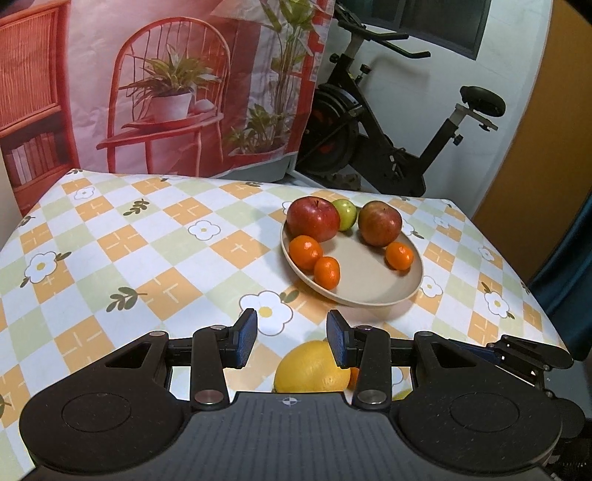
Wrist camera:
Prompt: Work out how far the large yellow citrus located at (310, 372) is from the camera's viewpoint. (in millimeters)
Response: The camera is 188 millimeters from the large yellow citrus located at (310, 372).

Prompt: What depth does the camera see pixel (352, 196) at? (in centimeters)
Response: 50.9 centimeters.

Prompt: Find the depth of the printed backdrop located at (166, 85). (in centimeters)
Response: Maybe 64.0 centimeters.

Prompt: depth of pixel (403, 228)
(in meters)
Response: It's about 0.454 meters away.

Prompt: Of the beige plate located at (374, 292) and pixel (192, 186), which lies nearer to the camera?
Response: It looks like the beige plate located at (374, 292) is nearer.

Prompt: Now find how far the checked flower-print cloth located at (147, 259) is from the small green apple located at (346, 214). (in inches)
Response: It comes to 10.5 inches.

